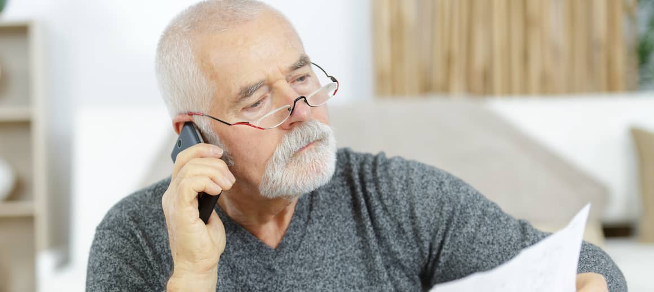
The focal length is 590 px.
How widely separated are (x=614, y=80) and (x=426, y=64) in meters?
0.82

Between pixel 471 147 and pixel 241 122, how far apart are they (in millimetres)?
1032

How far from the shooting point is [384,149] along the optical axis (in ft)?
5.97

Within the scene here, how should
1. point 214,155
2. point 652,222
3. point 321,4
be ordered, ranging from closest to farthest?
point 214,155, point 652,222, point 321,4

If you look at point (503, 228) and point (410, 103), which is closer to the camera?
point (503, 228)

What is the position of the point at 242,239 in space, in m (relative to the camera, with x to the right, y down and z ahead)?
(-0.16, 0.17, 1.09)

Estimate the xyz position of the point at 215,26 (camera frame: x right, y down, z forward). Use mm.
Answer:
(-192, -205, 1013)

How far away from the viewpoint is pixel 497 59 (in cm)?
260

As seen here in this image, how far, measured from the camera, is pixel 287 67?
1004 millimetres

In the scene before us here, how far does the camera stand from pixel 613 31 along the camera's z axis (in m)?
2.57

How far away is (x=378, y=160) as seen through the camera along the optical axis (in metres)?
1.17

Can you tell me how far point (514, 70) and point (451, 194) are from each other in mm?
1686

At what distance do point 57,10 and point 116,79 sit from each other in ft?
1.46

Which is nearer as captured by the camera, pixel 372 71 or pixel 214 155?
pixel 214 155

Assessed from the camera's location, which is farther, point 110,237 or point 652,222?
point 652,222

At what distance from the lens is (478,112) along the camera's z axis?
1995 mm

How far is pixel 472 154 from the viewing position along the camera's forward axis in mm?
1833

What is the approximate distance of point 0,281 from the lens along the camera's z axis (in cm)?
279

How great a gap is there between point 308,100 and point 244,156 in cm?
15

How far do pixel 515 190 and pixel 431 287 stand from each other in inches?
26.8

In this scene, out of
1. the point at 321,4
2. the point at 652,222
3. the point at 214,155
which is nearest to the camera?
the point at 214,155

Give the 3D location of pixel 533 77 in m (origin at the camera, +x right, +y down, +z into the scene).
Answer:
(0.91, -0.30, 2.61)

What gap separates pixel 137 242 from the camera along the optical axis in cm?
108
